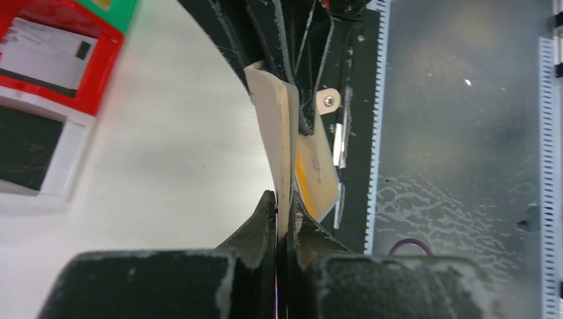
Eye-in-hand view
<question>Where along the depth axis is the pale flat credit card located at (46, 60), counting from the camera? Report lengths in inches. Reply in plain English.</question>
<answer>In this image, the depth of the pale flat credit card located at (46, 60) is roughly 14.7 in.</answer>
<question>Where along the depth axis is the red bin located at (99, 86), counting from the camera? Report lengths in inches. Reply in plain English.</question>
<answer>In this image, the depth of the red bin located at (99, 86) is roughly 14.6 in.</answer>
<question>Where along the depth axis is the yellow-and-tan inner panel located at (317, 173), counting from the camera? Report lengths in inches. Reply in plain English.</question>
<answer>In this image, the depth of the yellow-and-tan inner panel located at (317, 173) is roughly 7.3 in.</answer>
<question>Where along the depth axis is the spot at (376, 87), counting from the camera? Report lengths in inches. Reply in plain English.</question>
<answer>In this image, the depth of the spot at (376, 87) is roughly 19.2 in.</answer>
